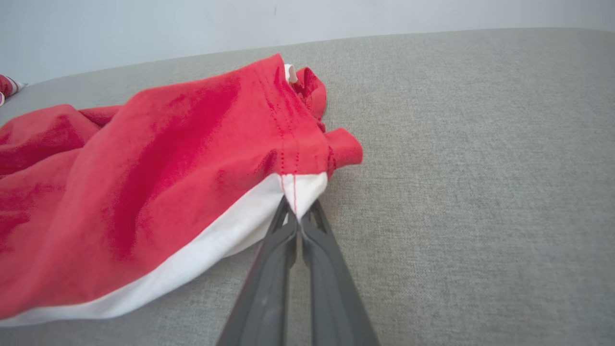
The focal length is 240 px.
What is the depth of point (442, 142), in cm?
15.7
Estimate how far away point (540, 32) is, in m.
0.25
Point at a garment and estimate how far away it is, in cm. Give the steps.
Location: (168, 173)
Edges: (146, 90), (191, 279)
Size in the image = √((191 - 146)² + (279 - 90)²) = 194 px
Physical size ≈ 9.4 cm
Distance from the camera = focal length × physical size / size in the image = 240 × 9.4 / 194 = 11.6 cm
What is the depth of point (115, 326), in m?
0.12
